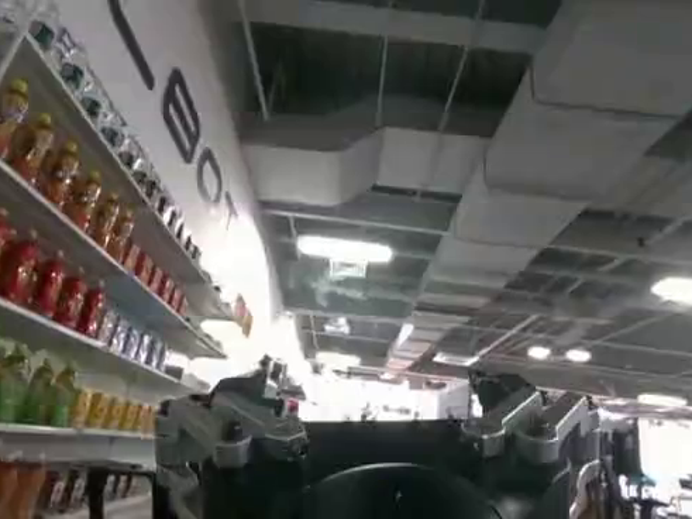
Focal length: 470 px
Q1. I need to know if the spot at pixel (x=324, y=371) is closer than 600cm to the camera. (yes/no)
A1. yes

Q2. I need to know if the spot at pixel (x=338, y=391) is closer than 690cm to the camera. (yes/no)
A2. yes

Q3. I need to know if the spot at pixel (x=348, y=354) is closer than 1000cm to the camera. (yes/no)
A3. yes

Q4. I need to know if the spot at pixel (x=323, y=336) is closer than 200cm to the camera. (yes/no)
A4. no

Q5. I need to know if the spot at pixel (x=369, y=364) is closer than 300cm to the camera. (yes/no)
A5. no

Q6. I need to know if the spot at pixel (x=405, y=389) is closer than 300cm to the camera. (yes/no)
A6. no

